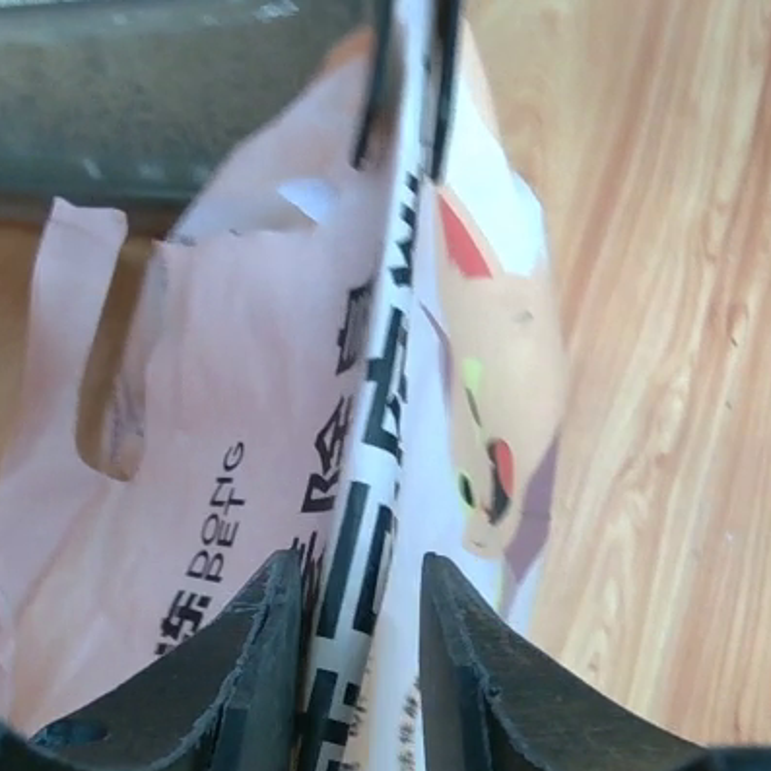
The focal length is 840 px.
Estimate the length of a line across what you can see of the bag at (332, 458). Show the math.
Actual size ≈ 17.9 cm
Endpoints: (23, 377), (548, 515)
Size in the image = sqrt((548 - 23)^2 + (515 - 377)^2) = 543 px
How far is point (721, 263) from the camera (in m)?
0.357
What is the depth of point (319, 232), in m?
0.182
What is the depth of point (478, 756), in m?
0.080
